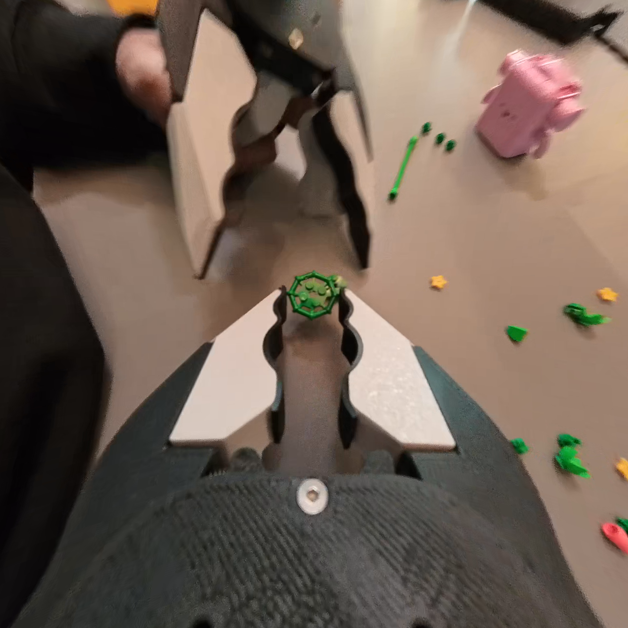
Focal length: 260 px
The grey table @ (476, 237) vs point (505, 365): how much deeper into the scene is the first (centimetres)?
About 3.4 cm.
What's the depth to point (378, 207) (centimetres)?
About 20.8 cm.
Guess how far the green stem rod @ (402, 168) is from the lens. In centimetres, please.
About 21.7 cm.
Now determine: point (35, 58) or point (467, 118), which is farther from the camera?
Point (467, 118).
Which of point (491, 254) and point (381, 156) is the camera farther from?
Point (381, 156).
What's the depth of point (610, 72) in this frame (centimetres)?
About 27.4 cm.
